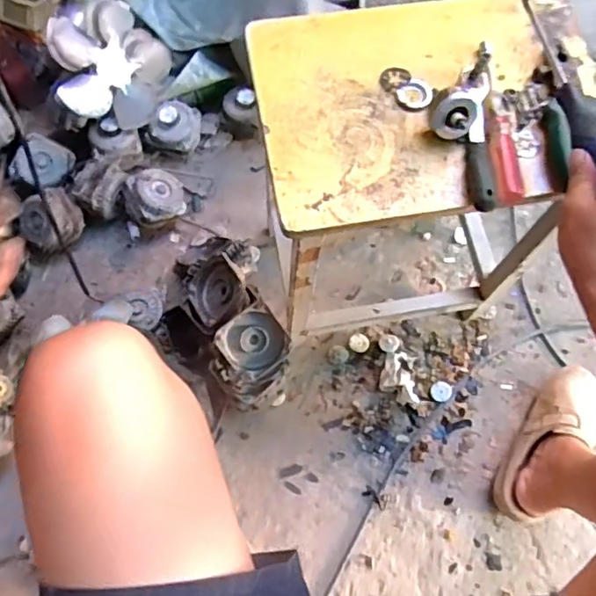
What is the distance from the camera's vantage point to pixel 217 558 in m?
0.431

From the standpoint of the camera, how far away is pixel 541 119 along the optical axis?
55.8cm

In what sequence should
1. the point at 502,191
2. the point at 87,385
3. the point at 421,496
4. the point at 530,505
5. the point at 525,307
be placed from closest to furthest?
the point at 87,385 → the point at 502,191 → the point at 530,505 → the point at 421,496 → the point at 525,307

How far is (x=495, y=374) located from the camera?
92.0 centimetres

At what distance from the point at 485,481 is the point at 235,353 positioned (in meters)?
0.404

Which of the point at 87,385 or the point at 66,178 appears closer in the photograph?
the point at 87,385

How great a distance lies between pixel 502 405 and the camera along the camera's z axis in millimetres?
901

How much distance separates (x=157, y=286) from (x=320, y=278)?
0.865ft

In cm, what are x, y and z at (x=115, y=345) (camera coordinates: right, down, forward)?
(-13.2, 3.5, 43.0)

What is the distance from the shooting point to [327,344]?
3.040 ft

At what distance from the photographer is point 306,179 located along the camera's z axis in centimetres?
53.2

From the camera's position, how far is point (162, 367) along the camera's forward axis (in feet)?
1.478

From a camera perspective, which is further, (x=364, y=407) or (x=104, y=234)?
(x=104, y=234)

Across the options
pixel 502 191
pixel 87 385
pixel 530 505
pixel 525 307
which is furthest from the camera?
pixel 525 307

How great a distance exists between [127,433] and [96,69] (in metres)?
0.712

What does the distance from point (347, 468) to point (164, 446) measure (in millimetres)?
481

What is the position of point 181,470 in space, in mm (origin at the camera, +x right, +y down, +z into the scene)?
(-85, 125, 432)

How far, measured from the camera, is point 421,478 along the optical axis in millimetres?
856

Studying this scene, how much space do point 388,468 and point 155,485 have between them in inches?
19.92

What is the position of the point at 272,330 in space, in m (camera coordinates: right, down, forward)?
(-0.034, 0.042, 0.785)

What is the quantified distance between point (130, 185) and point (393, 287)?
1.477ft

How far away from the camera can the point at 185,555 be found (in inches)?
16.44
